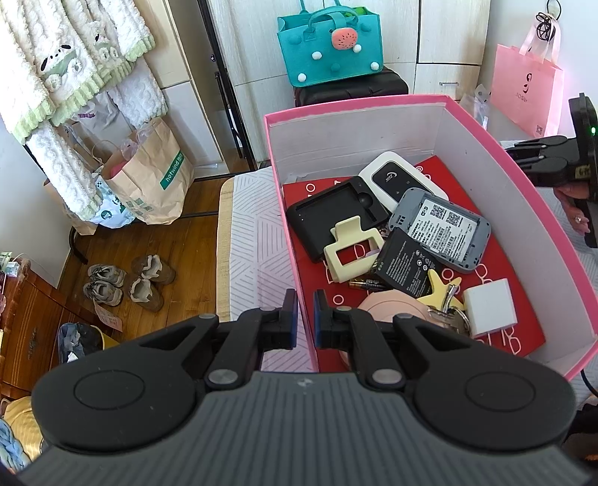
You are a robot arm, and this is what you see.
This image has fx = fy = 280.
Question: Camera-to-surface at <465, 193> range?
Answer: 10.7 inches

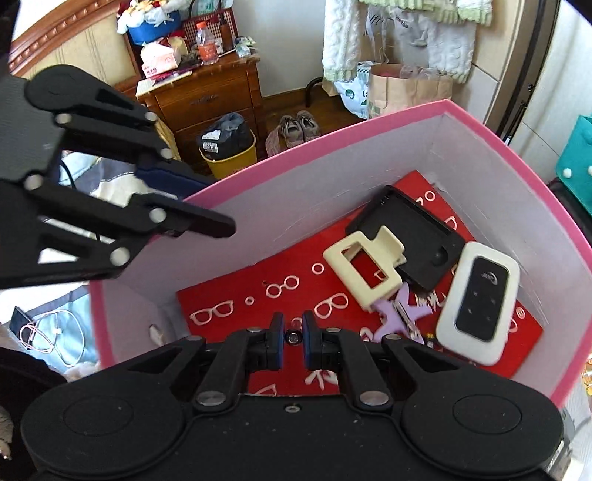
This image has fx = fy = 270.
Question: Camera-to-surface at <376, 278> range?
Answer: 7.8 inches

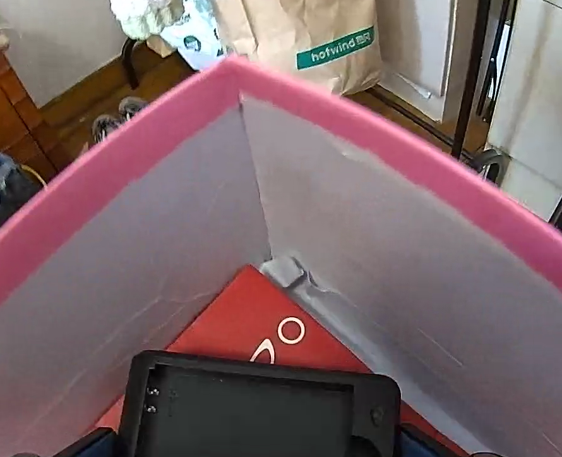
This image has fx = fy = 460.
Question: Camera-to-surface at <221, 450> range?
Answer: 4.7 inches

